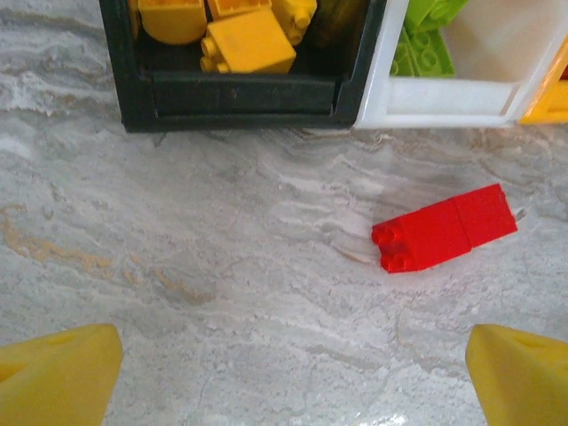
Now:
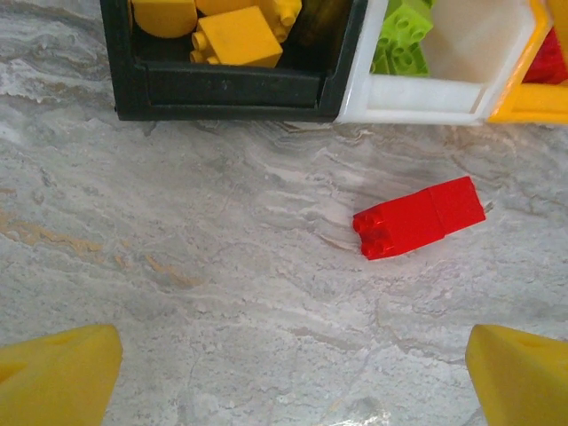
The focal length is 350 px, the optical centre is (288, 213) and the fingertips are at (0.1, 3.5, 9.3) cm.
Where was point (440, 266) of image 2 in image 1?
[466, 279]
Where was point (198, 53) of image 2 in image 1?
[208, 60]
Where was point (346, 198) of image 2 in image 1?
[364, 207]
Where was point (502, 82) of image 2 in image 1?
[538, 80]
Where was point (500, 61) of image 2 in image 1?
[536, 57]
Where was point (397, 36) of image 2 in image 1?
[419, 36]
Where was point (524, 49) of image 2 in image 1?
[563, 43]
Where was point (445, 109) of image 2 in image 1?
[473, 111]
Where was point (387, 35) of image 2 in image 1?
[409, 35]
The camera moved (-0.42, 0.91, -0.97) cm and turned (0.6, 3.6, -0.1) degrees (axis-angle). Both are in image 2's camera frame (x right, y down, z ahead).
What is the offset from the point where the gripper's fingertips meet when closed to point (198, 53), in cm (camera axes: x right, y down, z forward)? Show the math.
Match in image 1: (208, 60)
Lens distortion: small
Without the rotation = (208, 60) rotated by (-0.6, -3.6, 0.1) degrees = (185, 62)
Parallax in x = 185 − 198 = -13 px
Pixels from centre = 185 − 288 = -103 px
Depth = (focal length × move right − pixels from centre × move ahead) ÷ parallax = (350 × (-0.42) − (-103) × (-0.97)) ÷ (-13) = (-147 − 99.91) ÷ (-13) = -246.91 ÷ (-13) = 19.0 cm
Right of the camera = (x − centre x) × depth ÷ focal length = (198 − 288) × 19.0 ÷ 350 = -4.9 cm
Down from the camera = (y − centre y) × depth ÷ focal length = (53 − 213) × 19.0 ÷ 350 = -8.7 cm
Offset = (right, down, depth) − fingertips = (-4.9, -8.7, 19.0) − (0.1, 3.5, 9.3) = (-5.0, -12.2, 9.7) cm
Would closing now pinch that exact spot? no
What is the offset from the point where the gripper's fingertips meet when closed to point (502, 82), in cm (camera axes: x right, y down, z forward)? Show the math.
Match in image 1: (538, 80)
Lens distortion: small
Without the rotation = (538, 80) rotated by (-0.6, -3.6, 0.1) degrees = (506, 90)
Parallax in y = 90 − 82 = 8 px, too small to triangulate
Depth by eye ≈ 23.2 cm
Right of the camera ≈ 14.4 cm
Down from the camera ≈ -8.8 cm
Offset = (right, down, depth) − fingertips = (14.4, -8.8, 23.2) − (0.1, 3.5, 9.3) = (14.3, -12.3, 13.9) cm
Would closing now pinch that exact spot? no
